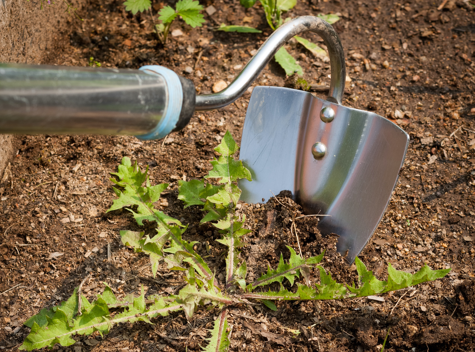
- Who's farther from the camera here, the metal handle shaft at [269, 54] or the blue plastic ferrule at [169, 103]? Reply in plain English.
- That's the metal handle shaft.
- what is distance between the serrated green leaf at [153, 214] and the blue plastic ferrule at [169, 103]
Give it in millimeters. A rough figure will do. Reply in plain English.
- Around 168 millimeters, point to point.
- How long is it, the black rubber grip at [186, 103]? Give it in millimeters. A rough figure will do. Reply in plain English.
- 32 millimeters end to end.
